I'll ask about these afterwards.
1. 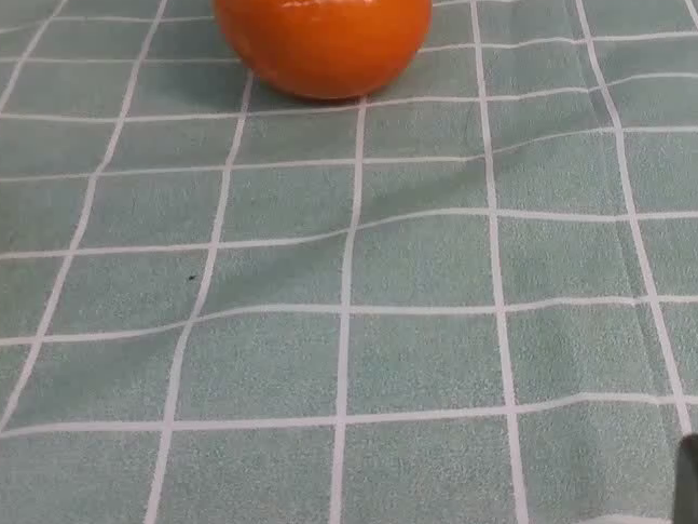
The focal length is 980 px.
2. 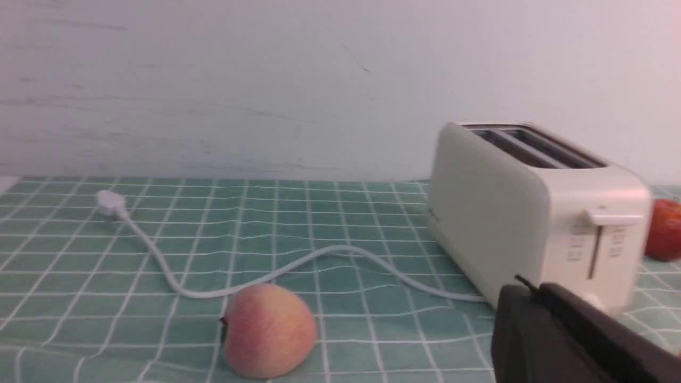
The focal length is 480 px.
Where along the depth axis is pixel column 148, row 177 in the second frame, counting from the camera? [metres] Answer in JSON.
{"answer_m": 0.770}

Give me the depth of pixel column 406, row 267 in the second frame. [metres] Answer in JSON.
{"answer_m": 0.568}

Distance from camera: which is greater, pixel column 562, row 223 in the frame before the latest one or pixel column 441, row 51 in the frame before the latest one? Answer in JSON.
{"answer": "pixel column 441, row 51 in the frame before the latest one"}

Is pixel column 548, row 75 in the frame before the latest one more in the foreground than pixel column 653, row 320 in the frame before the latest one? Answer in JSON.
{"answer": false}

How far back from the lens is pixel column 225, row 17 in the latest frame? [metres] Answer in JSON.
{"answer_m": 0.699}

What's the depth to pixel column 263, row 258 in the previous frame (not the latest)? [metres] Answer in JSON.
{"answer_m": 0.334}

